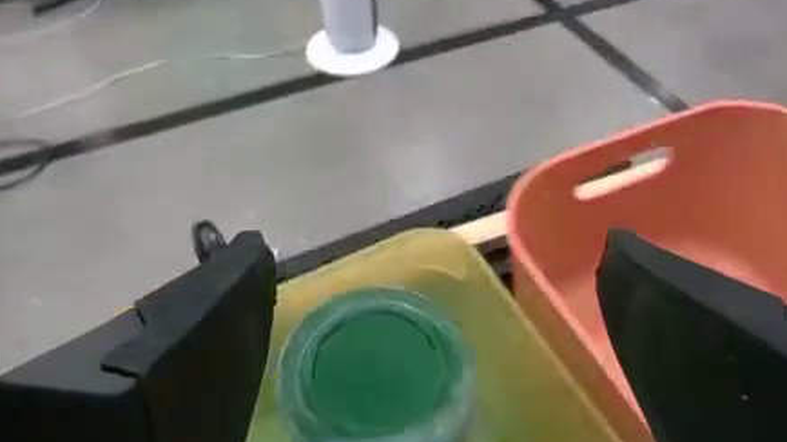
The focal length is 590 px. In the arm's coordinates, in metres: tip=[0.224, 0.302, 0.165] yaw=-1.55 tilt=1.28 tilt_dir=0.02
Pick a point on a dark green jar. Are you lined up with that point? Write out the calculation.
Dark green jar: pixel (376, 370)
Where the gripper would land if it went straight down: (428, 369)
Error right in the image ≈ -0.011 m
Error up in the image ≈ 0.001 m
Image right, in the arm's axes = (cos(yaw), sin(yaw)) = (cos(-1.55), sin(-1.55)) = (0.021, -1.000)
Image up, in the arm's axes = (-sin(yaw), cos(yaw)) = (1.000, 0.021)
Move = error right * image right + error up * image up = -0.011 * (0.021, -1.000) + 0.001 * (1.000, 0.021) = (0.001, 0.011) m
New position = tip + move = (0.224, 0.302) + (0.001, 0.011) = (0.225, 0.313) m
Distance to move = sqrt(0.001^2 + 0.011^2) = 0.011 m
Lined up (within 0.02 m)? 0.011 < 0.02, so yes
